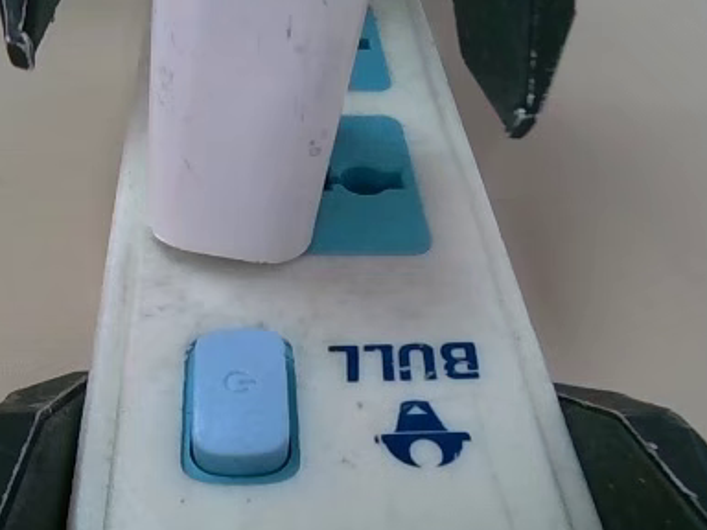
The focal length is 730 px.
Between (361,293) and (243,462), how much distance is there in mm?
29

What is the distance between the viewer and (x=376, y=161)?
11.3cm

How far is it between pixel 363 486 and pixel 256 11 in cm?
5.0

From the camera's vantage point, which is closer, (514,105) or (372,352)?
(372,352)

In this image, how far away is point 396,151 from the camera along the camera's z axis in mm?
115

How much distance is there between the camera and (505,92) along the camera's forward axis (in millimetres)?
124

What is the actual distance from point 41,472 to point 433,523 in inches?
1.56

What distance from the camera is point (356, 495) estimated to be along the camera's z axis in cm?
7.4

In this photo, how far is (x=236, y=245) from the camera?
0.092m

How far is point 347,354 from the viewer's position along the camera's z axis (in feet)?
0.283

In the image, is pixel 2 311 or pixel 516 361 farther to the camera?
pixel 2 311

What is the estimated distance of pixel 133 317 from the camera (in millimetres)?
86

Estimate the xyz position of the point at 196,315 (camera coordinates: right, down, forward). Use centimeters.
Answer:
(-1.9, 0.6, 8.7)

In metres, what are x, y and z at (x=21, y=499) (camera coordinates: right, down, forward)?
(-0.030, 0.021, 0.061)

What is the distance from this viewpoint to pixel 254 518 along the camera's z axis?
0.070m

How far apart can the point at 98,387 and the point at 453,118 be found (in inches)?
2.92

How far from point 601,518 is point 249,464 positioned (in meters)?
0.038

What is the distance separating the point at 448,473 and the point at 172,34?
55 mm

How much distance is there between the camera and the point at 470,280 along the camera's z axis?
0.323 ft

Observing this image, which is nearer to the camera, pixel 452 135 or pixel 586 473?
pixel 586 473

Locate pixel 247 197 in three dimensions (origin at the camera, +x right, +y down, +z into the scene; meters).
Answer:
(-0.013, -0.008, 0.088)
